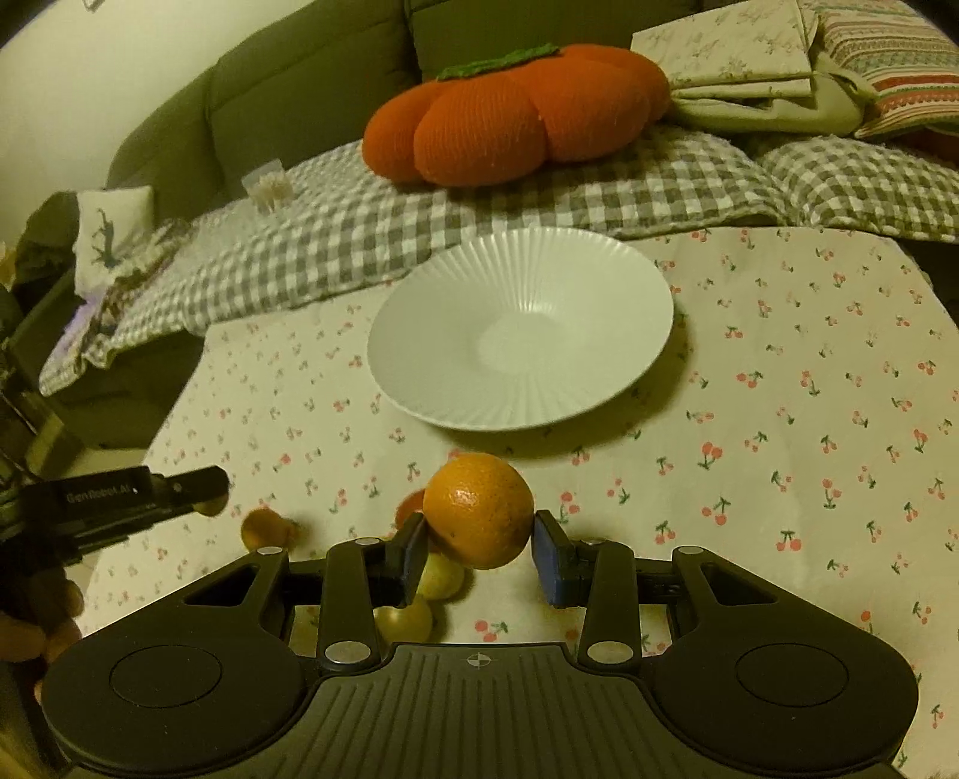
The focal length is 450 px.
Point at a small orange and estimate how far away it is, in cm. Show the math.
Location: (478, 504)
Edges: (438, 470), (520, 552)
Apparent size = √((520 - 438)² + (552 - 470)²) = 116 px
Physical size ≈ 3.6 cm
Distance from the camera = focal length × physical size / apparent size = 450 × 3.6 / 116 = 14.0 cm
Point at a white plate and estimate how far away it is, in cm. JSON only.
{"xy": [517, 328], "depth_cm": 34.1}
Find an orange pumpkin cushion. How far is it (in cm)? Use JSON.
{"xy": [484, 125], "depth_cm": 34.6}
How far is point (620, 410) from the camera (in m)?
0.269
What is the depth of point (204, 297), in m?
0.520
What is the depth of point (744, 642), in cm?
5.3
